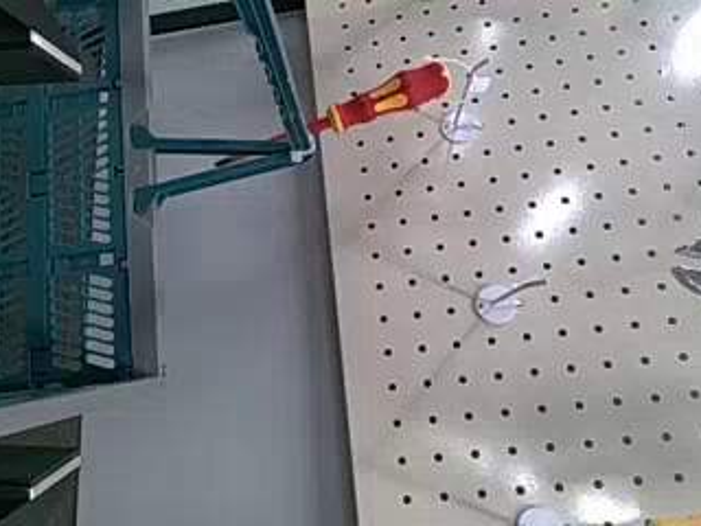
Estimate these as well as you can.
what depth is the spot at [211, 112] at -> In this image, the depth of the spot at [211, 112] is roughly 0.523 meters.
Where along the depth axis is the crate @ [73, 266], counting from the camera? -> The range from the camera to the crate @ [73, 266] is 0.305 meters.
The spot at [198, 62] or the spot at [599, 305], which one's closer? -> Out of the spot at [599, 305] and the spot at [198, 62], closest to the camera is the spot at [599, 305].
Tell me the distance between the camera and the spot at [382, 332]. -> The camera is separated from the spot at [382, 332] by 0.414 meters.
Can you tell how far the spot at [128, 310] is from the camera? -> The camera is separated from the spot at [128, 310] by 0.297 meters.
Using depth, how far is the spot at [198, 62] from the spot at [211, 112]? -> The Euclidean distance from the spot at [198, 62] to the spot at [211, 112] measures 0.073 meters.
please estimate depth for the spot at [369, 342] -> The distance from the camera to the spot at [369, 342] is 0.412 meters.
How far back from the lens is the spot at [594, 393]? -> The spot at [594, 393] sits 0.391 meters from the camera.
